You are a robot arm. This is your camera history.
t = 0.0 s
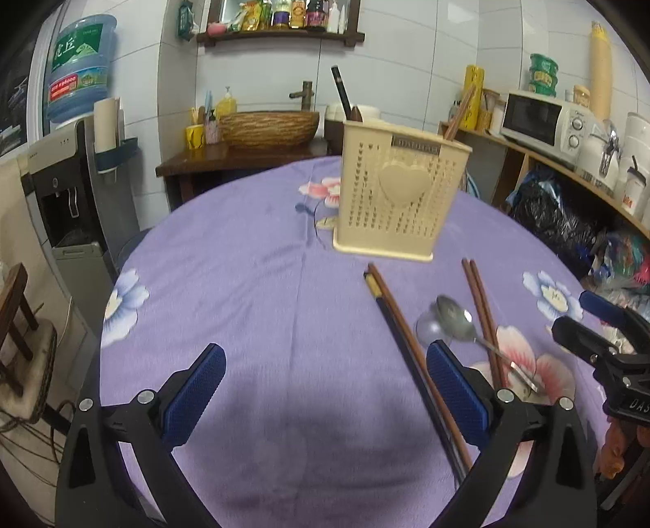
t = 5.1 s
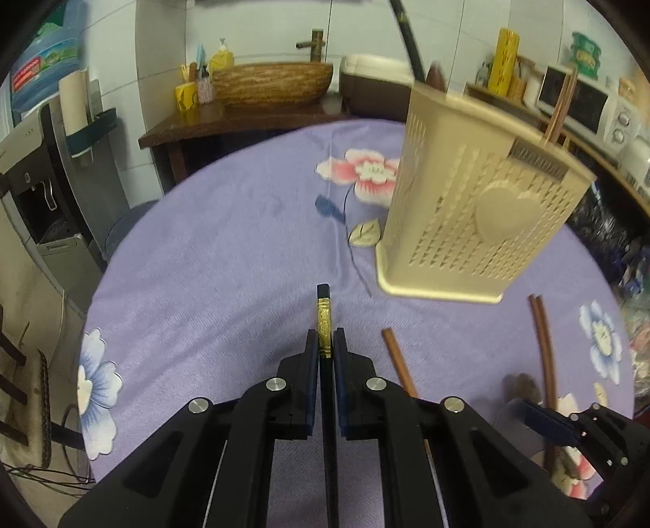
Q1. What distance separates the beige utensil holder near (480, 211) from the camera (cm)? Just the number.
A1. 13.1

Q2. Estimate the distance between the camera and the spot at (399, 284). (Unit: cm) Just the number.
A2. 19.8

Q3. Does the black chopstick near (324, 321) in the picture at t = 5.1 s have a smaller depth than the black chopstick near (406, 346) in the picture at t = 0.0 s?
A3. yes

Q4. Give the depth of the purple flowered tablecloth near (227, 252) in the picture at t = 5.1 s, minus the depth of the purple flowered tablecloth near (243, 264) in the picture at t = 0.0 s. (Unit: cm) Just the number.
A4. -5.1

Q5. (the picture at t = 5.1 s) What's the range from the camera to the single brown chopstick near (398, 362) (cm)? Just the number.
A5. 15.8

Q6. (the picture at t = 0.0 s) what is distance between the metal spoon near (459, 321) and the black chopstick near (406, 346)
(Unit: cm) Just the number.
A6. 6.3

